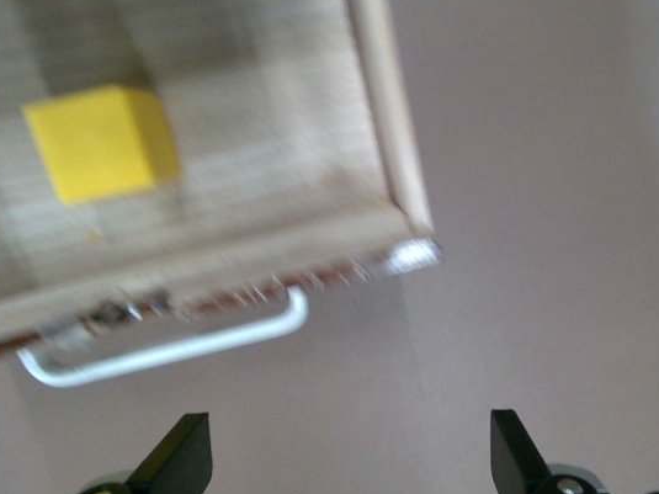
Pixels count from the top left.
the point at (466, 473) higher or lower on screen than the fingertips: lower
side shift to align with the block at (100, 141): 13.0 cm to the left
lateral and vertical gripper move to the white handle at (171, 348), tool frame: 17.3 cm to the left, 6.0 cm down
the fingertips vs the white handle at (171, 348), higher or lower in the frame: lower
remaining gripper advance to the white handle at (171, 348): 25.2 cm
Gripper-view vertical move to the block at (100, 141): up
